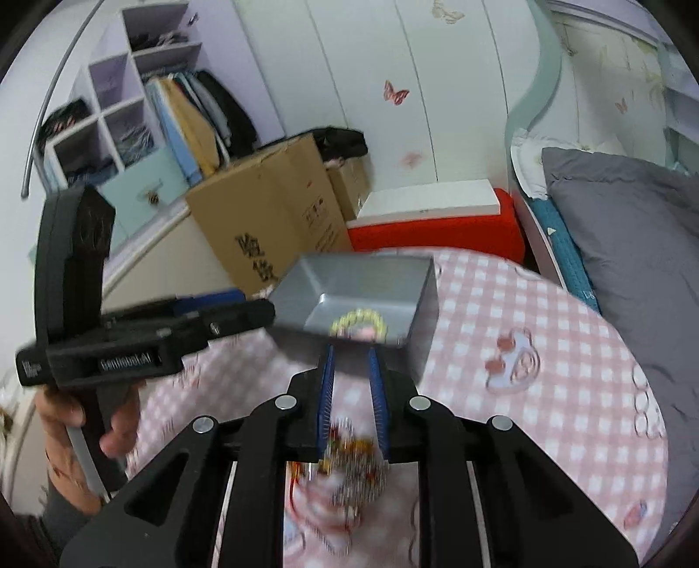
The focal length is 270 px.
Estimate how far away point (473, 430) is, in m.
0.069
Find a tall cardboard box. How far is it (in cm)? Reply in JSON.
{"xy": [268, 209], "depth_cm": 78.7}
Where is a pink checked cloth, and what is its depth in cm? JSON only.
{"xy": [518, 350], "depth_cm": 19.7}
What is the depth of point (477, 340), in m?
0.220
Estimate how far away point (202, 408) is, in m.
0.246
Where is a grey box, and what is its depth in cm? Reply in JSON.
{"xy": [321, 289], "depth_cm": 31.3}
